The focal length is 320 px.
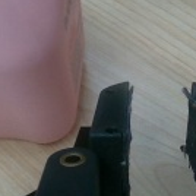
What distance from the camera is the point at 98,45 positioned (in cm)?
18.5

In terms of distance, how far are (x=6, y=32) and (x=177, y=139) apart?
9.3 centimetres

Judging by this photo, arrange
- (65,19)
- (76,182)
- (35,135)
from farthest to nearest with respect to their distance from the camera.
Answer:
(35,135) > (65,19) > (76,182)

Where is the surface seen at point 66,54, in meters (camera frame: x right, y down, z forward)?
(-0.009, -0.013, 0.097)

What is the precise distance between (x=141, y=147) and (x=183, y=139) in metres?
0.021

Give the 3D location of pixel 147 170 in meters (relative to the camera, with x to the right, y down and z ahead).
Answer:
(0.022, 0.033, 0.142)

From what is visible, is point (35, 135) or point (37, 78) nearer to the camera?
point (37, 78)

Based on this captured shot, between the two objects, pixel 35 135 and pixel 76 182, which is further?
pixel 35 135

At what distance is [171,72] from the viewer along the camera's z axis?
17.2cm

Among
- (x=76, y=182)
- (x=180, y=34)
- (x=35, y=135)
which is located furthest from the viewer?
(x=180, y=34)

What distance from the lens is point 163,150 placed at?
0.147 metres

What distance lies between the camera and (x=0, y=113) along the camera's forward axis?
0.414ft

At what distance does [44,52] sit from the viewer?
10.5cm

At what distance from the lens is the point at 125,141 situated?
7.4 centimetres

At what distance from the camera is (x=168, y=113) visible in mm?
158

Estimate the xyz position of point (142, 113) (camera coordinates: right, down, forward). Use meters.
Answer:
(0.023, 0.008, 0.159)

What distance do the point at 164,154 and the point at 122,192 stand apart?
0.251 feet

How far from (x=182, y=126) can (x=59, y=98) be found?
0.065 m

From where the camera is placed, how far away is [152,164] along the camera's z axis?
14.4 cm

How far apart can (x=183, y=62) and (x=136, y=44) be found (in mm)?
29

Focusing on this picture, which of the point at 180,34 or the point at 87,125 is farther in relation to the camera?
the point at 180,34

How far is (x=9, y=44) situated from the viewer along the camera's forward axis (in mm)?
98

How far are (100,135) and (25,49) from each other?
4.3 centimetres
